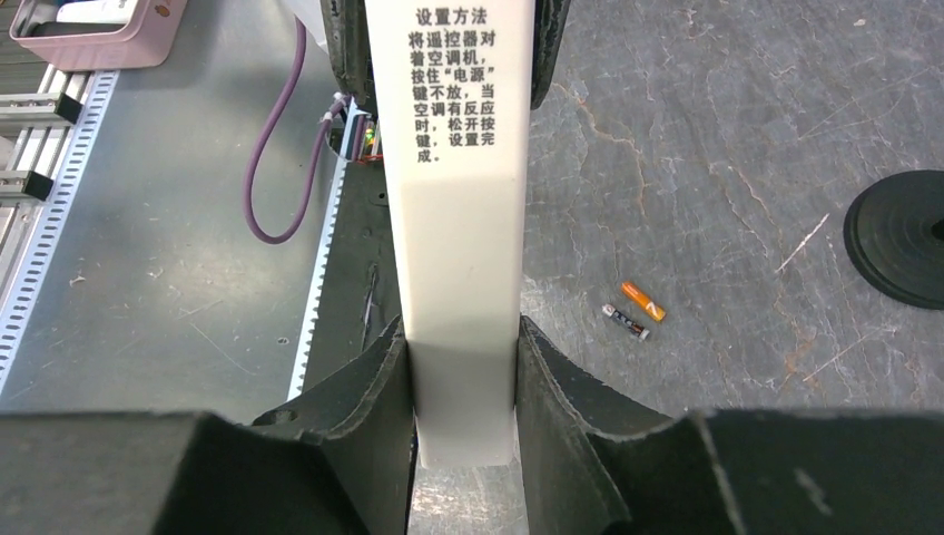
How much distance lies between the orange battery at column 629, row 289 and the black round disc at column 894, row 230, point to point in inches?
8.2 inches.
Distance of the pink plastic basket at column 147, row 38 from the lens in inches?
23.1 inches.
